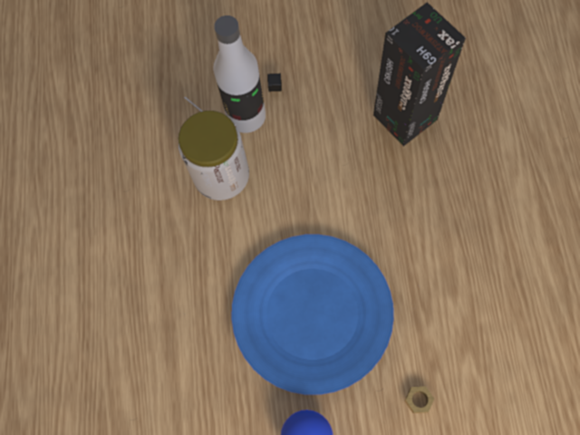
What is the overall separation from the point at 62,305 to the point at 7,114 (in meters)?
0.329

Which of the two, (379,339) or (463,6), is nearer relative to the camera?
(379,339)

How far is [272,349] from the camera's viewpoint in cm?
91.6

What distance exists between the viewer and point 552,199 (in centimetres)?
97.6

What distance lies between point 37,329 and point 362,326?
1.483ft

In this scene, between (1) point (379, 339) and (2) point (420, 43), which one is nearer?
(2) point (420, 43)

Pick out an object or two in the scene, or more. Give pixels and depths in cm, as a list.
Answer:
- nut (428, 398): 87.7 cm
- plate (313, 314): 93.2 cm

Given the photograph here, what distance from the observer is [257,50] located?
108.1 centimetres

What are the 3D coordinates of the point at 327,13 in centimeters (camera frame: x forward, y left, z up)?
(109.9, -6.1, 33.2)

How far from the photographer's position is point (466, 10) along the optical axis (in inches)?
42.85

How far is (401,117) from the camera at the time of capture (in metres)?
0.951

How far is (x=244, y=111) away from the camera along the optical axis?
971mm

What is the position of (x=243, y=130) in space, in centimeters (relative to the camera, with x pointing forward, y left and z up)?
(102.6, 7.1, 13.2)

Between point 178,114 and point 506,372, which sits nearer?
point 506,372

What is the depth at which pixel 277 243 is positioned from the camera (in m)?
0.956

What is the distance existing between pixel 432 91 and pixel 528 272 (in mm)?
285

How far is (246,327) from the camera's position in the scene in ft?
3.024

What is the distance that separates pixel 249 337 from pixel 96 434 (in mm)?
238
